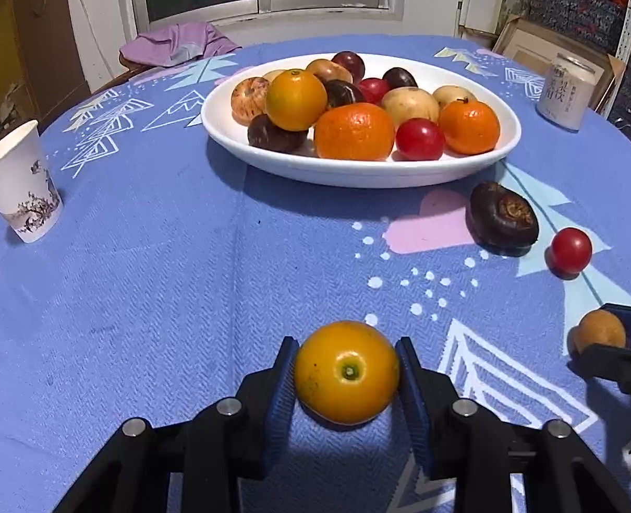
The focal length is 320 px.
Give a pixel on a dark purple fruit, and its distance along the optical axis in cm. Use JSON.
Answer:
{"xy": [503, 218], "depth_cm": 15.1}

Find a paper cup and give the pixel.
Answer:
(20, 181)

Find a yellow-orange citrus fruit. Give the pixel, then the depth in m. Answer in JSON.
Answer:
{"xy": [347, 372], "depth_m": 0.092}

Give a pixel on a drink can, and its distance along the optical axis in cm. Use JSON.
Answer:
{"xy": [566, 93], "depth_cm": 25.1}

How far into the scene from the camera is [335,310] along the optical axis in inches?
5.67

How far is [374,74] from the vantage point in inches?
12.29

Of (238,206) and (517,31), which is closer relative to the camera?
(238,206)

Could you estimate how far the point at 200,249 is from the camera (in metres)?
0.172

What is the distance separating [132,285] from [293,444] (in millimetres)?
121

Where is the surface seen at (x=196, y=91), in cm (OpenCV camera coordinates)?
(-15.3, -20.7, 34.7)

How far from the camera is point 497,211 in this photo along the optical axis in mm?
153

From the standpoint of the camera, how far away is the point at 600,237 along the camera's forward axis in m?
0.165

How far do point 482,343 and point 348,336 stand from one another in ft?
0.235

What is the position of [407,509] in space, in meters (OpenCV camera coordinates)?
(0.031, 0.091, 0.086)

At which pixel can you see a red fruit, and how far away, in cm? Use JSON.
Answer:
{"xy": [571, 251], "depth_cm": 13.6}

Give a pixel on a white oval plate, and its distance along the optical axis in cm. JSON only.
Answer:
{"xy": [502, 154], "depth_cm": 16.1}

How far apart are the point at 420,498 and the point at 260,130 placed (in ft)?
0.713

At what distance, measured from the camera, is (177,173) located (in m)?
0.226

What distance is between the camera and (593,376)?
0.348ft

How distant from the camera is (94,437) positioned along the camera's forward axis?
0.102 metres

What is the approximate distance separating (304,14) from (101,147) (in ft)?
3.869

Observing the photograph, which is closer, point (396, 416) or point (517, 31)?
point (396, 416)

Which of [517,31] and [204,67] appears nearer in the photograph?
[204,67]
